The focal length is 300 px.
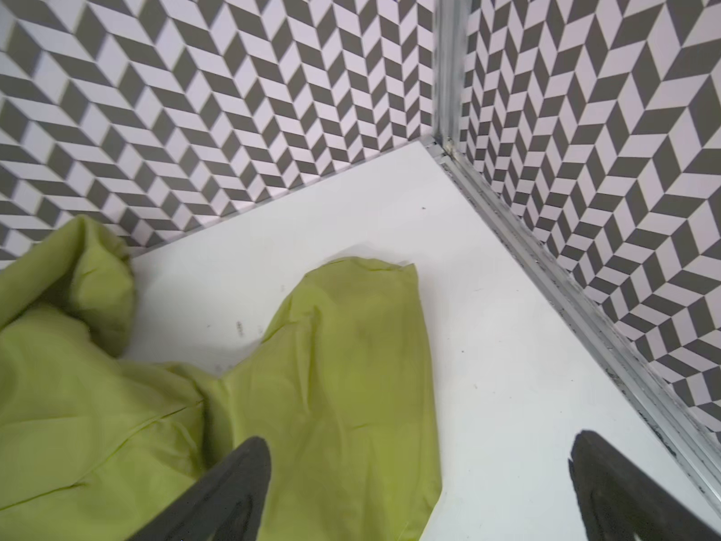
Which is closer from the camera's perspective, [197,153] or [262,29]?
[262,29]

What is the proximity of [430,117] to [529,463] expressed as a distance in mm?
448

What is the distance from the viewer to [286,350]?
28.3 cm

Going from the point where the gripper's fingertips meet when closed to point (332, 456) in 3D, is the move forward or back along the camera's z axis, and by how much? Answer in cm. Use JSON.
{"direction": "forward", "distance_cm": 16.2}

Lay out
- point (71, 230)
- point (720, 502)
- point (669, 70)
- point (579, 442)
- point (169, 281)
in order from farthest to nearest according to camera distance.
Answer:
point (169, 281)
point (71, 230)
point (720, 502)
point (669, 70)
point (579, 442)

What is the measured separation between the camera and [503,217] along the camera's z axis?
418 millimetres

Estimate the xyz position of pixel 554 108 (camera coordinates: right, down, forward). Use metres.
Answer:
(0.204, -0.159, 0.295)

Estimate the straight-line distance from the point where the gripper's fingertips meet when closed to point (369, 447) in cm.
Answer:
18.6

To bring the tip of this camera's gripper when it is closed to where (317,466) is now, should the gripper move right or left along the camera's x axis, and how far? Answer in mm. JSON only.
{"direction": "left", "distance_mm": 45}

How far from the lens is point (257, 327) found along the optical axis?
363 mm

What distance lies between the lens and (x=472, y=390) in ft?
0.923

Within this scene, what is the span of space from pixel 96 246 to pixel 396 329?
0.337 metres

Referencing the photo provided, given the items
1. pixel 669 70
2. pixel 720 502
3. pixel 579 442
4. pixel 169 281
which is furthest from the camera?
pixel 169 281

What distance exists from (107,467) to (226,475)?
21.5 centimetres

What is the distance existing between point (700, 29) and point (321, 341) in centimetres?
34.8

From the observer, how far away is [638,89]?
0.709 feet

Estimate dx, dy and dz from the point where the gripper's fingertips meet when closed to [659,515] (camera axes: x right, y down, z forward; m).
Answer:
(0.046, -0.008, -0.043)

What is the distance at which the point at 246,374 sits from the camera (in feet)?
0.882

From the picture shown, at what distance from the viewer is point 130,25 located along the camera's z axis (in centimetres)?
31.8

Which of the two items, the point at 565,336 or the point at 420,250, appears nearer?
the point at 565,336

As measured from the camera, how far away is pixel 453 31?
38.3 centimetres

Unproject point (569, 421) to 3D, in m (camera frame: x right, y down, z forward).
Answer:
(0.191, 0.129, 0.251)

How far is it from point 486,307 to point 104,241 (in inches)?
17.11

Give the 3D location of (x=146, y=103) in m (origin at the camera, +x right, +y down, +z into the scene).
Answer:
(-0.227, -0.169, 0.365)

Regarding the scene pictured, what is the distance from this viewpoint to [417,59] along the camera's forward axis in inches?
15.94

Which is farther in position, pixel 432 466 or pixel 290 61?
pixel 290 61

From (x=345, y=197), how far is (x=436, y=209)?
5.25 inches
